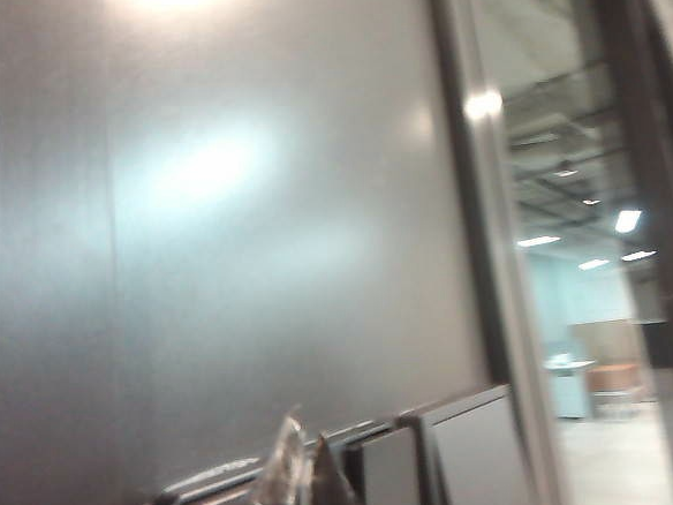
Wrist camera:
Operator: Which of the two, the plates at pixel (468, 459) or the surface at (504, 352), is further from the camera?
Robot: surface at (504, 352)
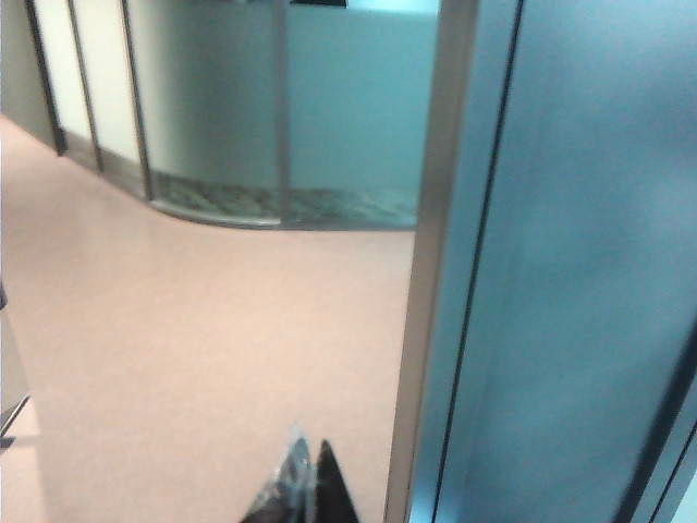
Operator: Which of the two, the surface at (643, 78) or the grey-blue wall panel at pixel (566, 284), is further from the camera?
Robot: grey-blue wall panel at pixel (566, 284)
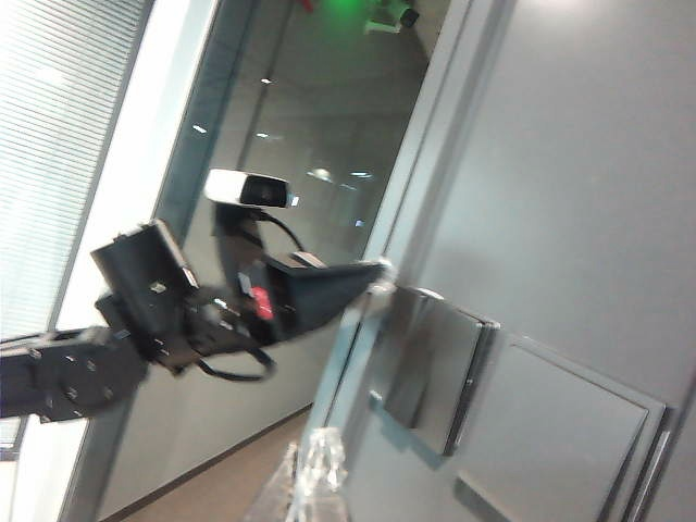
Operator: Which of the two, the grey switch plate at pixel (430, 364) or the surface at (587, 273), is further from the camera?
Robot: grey switch plate at pixel (430, 364)
